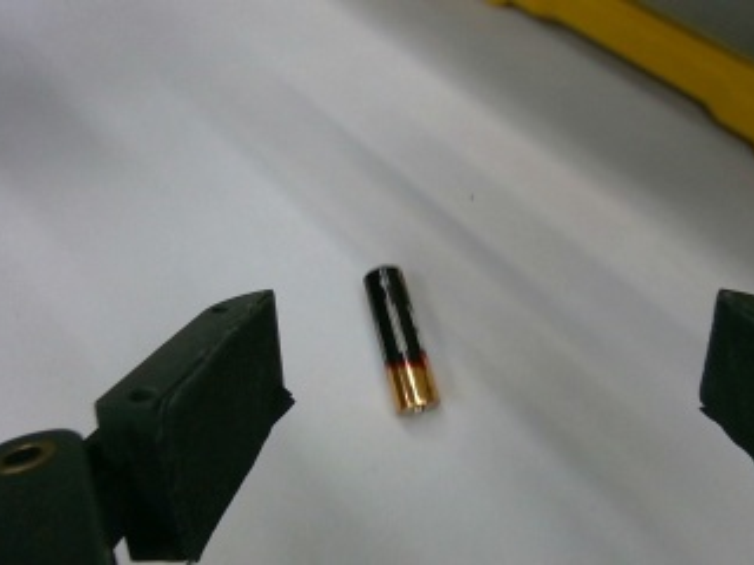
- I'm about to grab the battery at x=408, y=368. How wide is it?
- 1.2 centimetres.
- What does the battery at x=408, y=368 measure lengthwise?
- 4.9 centimetres.
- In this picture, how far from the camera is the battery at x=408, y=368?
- 15.8 centimetres.
